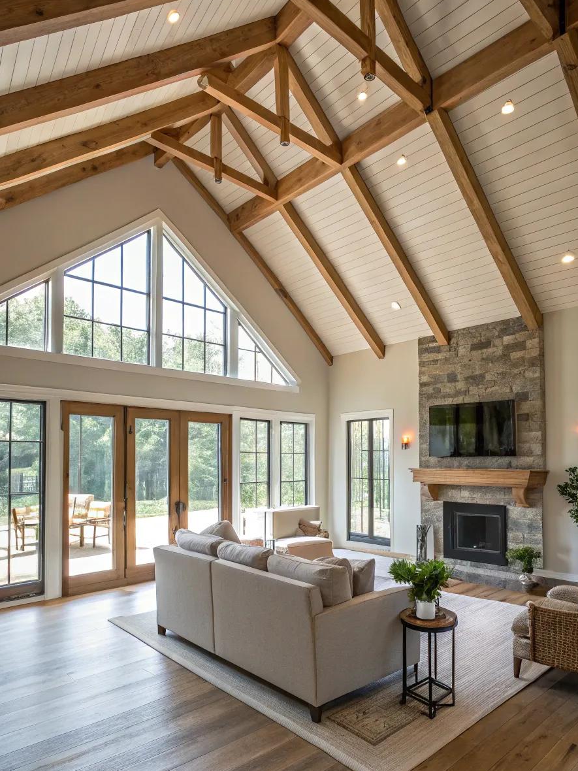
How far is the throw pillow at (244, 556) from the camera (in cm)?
399.1
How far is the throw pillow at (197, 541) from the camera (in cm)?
458.2
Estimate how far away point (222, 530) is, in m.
4.941
